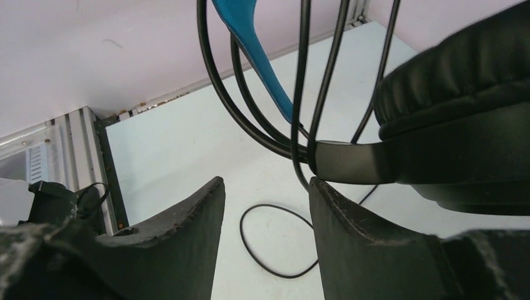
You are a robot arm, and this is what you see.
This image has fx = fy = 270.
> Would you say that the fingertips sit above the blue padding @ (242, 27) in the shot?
no
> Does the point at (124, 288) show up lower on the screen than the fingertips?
yes
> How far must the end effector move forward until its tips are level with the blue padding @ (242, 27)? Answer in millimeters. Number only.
77
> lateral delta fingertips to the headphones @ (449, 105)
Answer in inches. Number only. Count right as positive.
+2.2
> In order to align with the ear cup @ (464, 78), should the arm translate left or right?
right
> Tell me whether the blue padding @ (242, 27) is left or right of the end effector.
left
